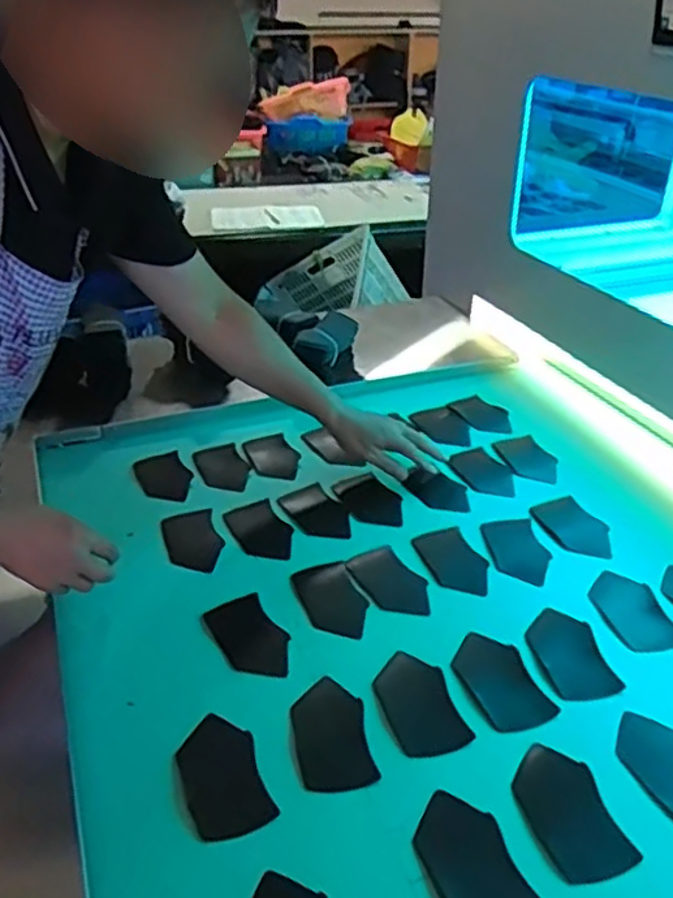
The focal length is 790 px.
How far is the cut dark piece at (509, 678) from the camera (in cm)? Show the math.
Edge pixels: (467, 634), (534, 727)
Actual span ≈ 12.9 cm
Apparent span = sqrt((534 - 467)^2 + (727 - 634)^2) = 115 px
Distance = focal length * actual span / apparent span = 790 * 12.9 / 115 = 88.6 cm
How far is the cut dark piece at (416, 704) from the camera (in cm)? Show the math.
Edge pixels: (395, 653), (447, 753)
Actual span ≈ 12.1 cm
Apparent span = sqrt((447 - 395)^2 + (753 - 653)^2) = 113 px
Distance = focal length * actual span / apparent span = 790 * 12.1 / 113 = 84.6 cm
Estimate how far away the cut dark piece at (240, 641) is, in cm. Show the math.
Edge pixels: (230, 600), (281, 677)
Actual span ≈ 10.9 cm
Apparent span = sqrt((281 - 230)^2 + (677 - 600)^2) = 92 px
Distance = focal length * actual span / apparent span = 790 * 10.9 / 92 = 93.6 cm
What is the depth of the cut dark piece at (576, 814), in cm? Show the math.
Edge pixels: (528, 750), (608, 879)
Actual span ≈ 14.2 cm
Apparent span = sqrt((608 - 528)^2 + (879 - 750)^2) = 152 px
Distance = focal length * actual span / apparent span = 790 * 14.2 / 152 = 73.8 cm
